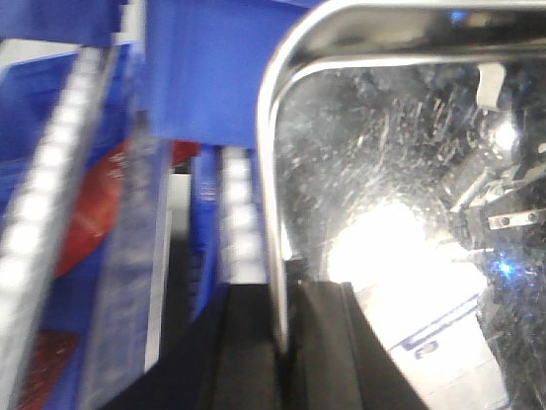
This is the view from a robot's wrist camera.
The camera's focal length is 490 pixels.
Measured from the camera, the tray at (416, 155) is 18 cm away.
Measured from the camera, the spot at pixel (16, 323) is 32 cm away.
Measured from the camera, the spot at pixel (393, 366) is 8 cm away.
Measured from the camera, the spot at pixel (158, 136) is 45 cm away.
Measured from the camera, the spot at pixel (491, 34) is 17 cm away.
